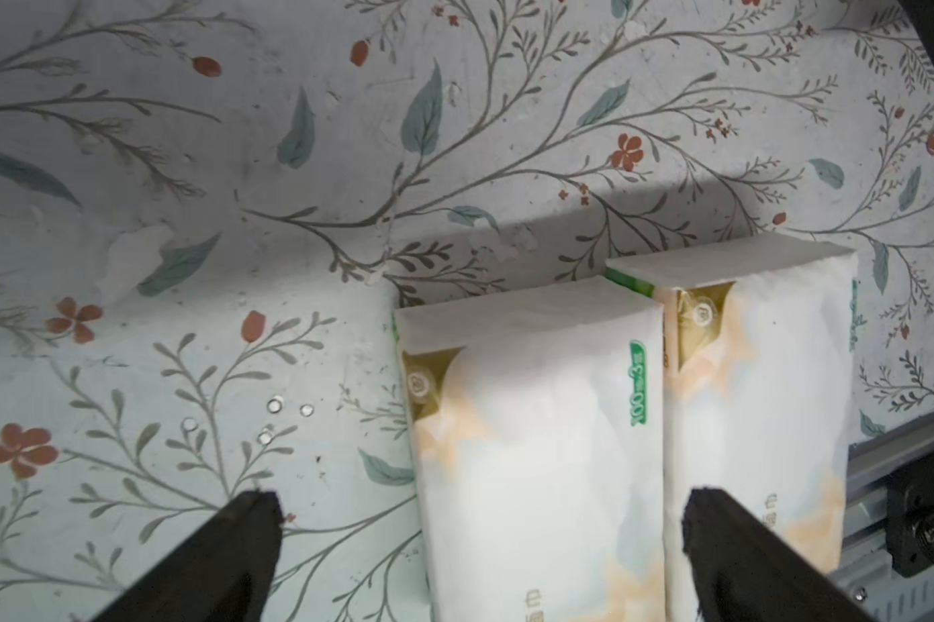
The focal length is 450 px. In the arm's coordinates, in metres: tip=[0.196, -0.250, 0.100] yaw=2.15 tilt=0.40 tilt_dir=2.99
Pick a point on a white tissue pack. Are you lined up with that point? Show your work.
White tissue pack: at (532, 370)
Spot straight below the gripper: (457, 417)
Offset right in the picture ≈ 0.022 m
Offset up in the picture ≈ 0.012 m
Picture right, in the arm's axes = (cos(yaw), sin(yaw)) = (cos(2.15), sin(2.15)) = (-0.547, 0.837)
Picture up, in the arm's axes = (-sin(yaw), cos(yaw)) = (-0.837, -0.547)
Move = offset right × picture right + offset up × picture up = 0.022 × (-0.547, 0.837) + 0.012 × (-0.837, -0.547) = (-0.022, 0.012) m
Goal = tip + move = (0.196, -0.250) + (-0.022, 0.012) = (0.174, -0.238) m
Length of the move = √((-0.022)² + 0.012²) = 0.025 m
Lined up (within 0.02 m)? 0.025 ≥ 0.02, so no
